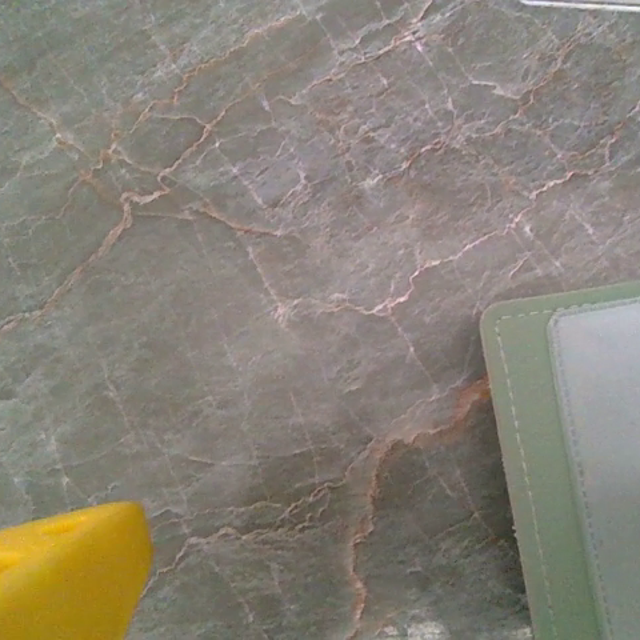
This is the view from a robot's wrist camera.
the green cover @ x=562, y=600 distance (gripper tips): 4.8 cm.
